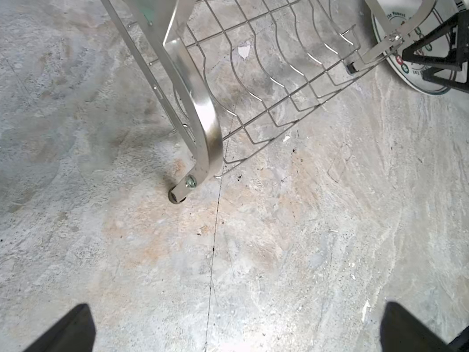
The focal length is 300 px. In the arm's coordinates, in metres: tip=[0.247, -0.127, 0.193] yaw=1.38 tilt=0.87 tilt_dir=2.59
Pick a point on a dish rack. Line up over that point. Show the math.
Dish rack: pixel (265, 58)
Where the gripper would land: (150, 277)
Offset right in the picture ≈ 0.119 m
Offset up in the picture ≈ 0.233 m
Picture right, in the arm's axes = (cos(yaw), sin(yaw)) = (cos(1.38), sin(1.38)) = (0.190, 0.982)
Picture up, in the arm's axes = (-sin(yaw), cos(yaw)) = (-0.982, 0.190)
Move = offset right × picture right + offset up × picture up = 0.119 × (0.190, 0.982) + 0.233 × (-0.982, 0.190) = (-0.206, 0.161) m
New position = tip + move = (0.247, -0.127) + (-0.206, 0.161) = (0.041, 0.034) m
Distance to move = √((-0.206)² + 0.161²) = 0.261 m
Lined up already (within 0.02 m)? 0.261 ≥ 0.02, so no
